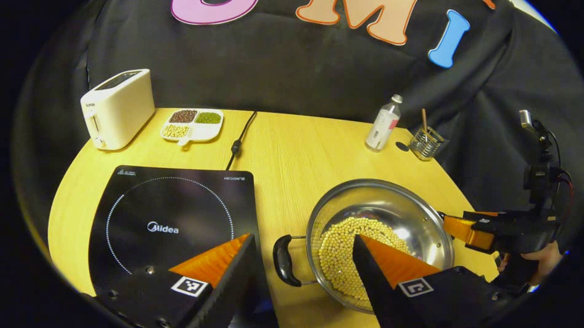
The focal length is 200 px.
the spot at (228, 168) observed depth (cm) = 37
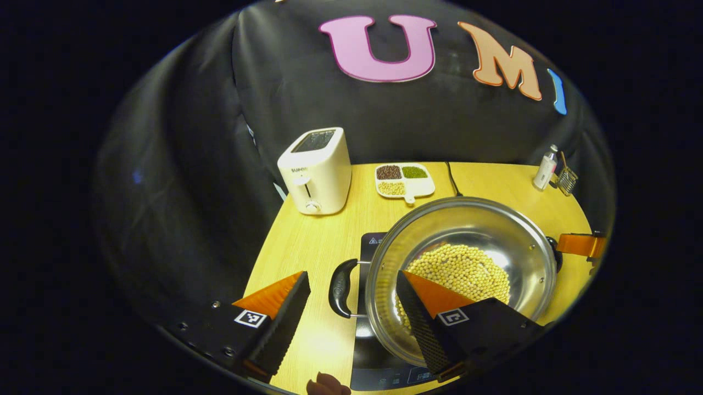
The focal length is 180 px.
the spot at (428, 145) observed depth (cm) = 47
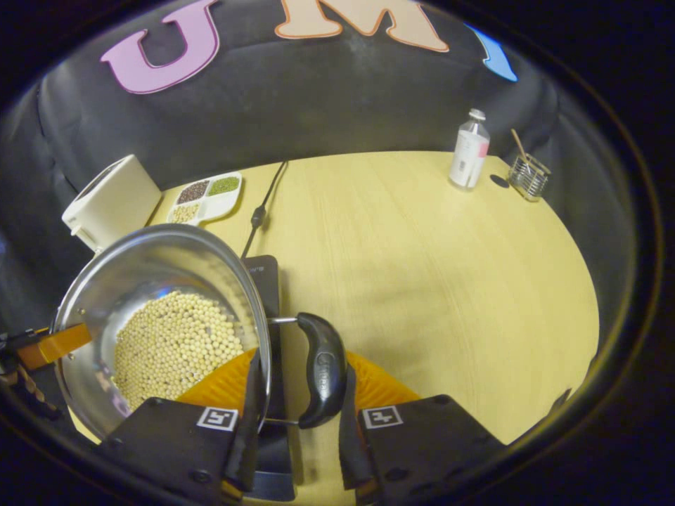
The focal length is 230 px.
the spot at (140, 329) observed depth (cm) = 16
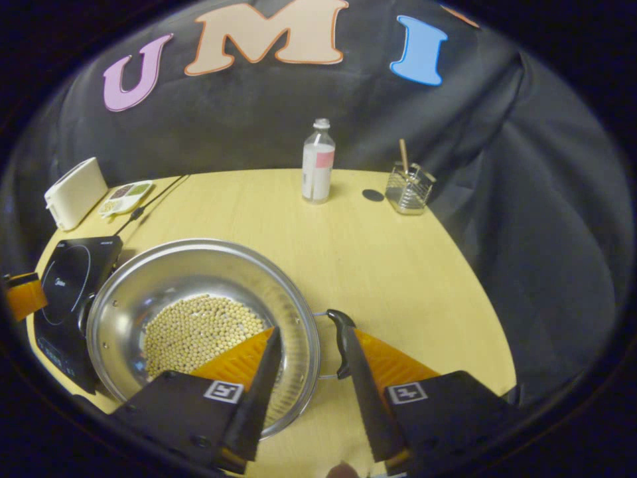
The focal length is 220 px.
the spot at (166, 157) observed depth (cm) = 46
